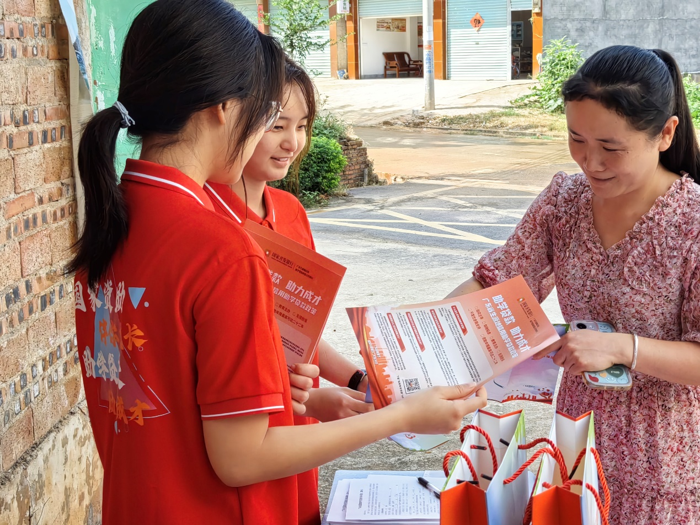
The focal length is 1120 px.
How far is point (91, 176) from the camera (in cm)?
152.2
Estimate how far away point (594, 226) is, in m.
1.973
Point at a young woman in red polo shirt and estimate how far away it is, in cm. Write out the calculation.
Location: (291, 225)
Opposite edges: (288, 60), (333, 418)
Apparent size = √((333 − 288)² + (418 − 60)²) = 361 px
Physical size ≈ 68.7 cm
Depth = focal length × physical size ÷ apparent size = 1120 × 68.7 ÷ 361 = 213.1 cm
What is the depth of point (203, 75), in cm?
151.5
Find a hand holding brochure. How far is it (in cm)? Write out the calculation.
Location: (450, 338)
Opposite edges: (364, 358), (546, 320)
Apparent size = √((546 − 364)² + (358 − 320)²) = 186 px
Physical size ≈ 30.0 cm
Depth = focal length × physical size ÷ apparent size = 1120 × 30.0 ÷ 186 = 180.6 cm
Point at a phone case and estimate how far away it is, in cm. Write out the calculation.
Location: (608, 374)
Opposite edges: (586, 320), (615, 389)
Apparent size = √((615 − 586)² + (389 − 320)²) = 75 px
Physical size ≈ 12.2 cm
Depth = focal length × physical size ÷ apparent size = 1120 × 12.2 ÷ 75 = 182.2 cm
